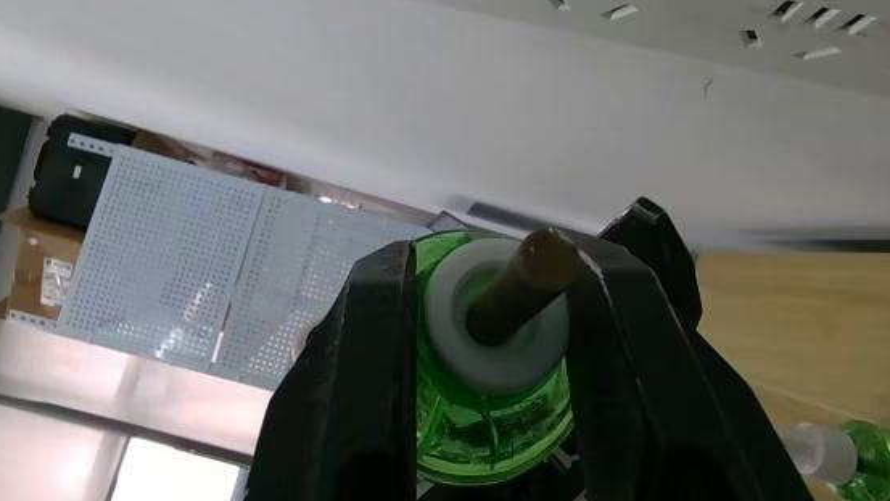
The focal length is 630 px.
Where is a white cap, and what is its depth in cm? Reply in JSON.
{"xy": [821, 450], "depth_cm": 33.2}
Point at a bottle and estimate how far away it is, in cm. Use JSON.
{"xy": [877, 469], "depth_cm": 32.7}
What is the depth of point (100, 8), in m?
0.329
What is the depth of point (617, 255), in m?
0.086
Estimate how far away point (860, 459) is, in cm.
33.0
